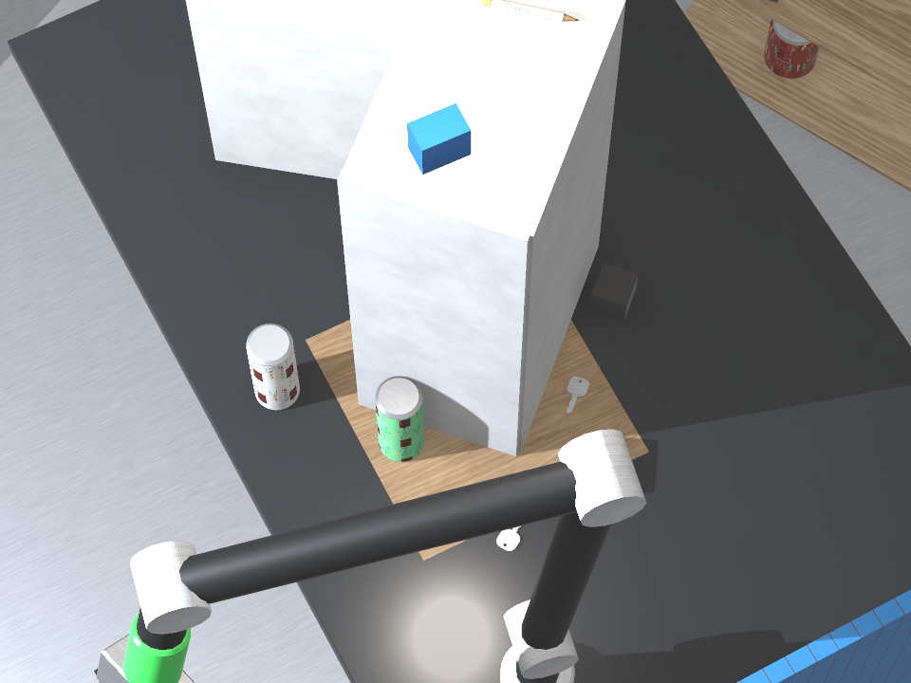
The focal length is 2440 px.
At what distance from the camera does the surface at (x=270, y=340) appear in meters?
2.75 metres
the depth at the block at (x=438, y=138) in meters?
2.33 metres
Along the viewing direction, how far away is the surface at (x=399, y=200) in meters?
2.36 metres
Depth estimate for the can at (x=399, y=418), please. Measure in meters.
2.71 metres
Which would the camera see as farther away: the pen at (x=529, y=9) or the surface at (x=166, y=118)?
the surface at (x=166, y=118)
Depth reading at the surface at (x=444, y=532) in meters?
2.21 metres
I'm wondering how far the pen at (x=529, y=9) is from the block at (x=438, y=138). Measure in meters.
0.20 metres
